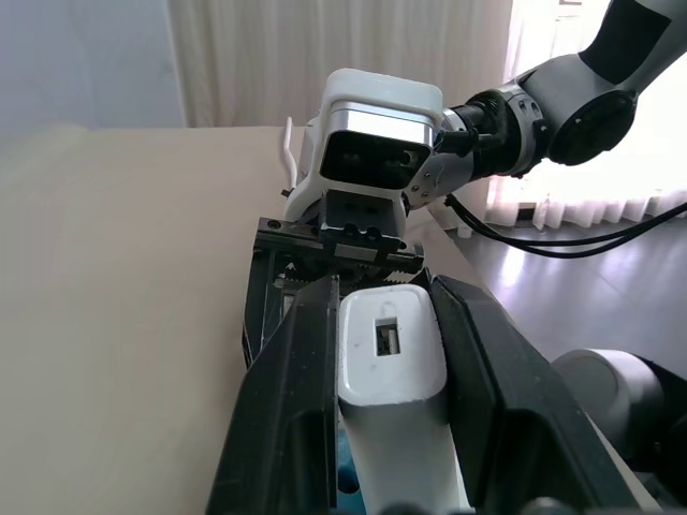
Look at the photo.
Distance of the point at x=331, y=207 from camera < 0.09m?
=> no
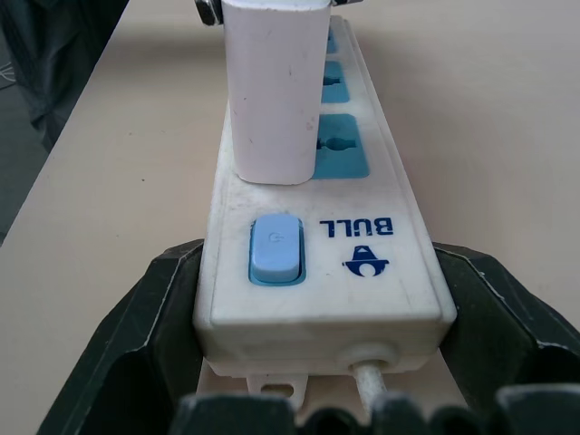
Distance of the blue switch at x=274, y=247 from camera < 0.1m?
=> yes
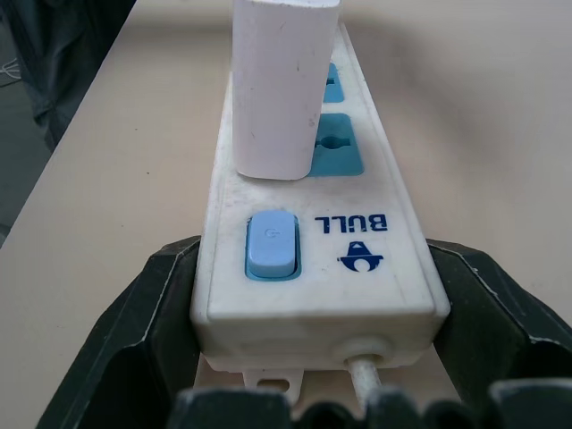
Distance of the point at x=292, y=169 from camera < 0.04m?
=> no
